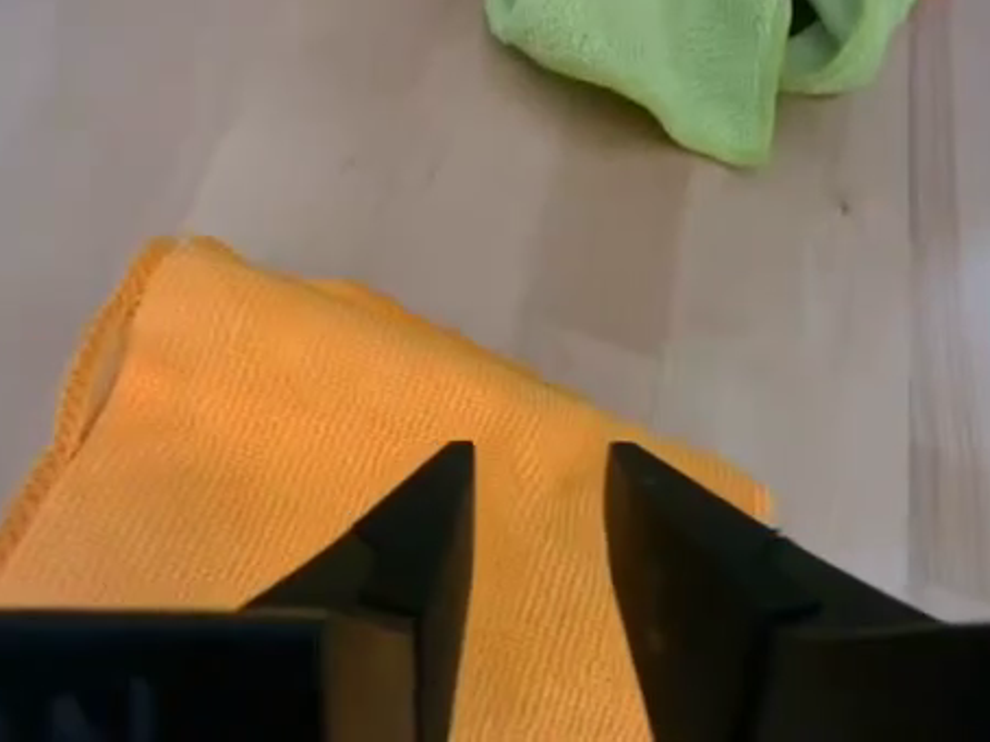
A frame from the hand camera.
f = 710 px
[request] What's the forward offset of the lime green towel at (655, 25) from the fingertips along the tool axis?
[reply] Roughly 15.9cm
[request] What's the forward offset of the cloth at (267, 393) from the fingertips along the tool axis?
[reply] Roughly 4.8cm
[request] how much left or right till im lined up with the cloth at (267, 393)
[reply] Left: 5.8cm
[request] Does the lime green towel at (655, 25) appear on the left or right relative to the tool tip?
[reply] Right
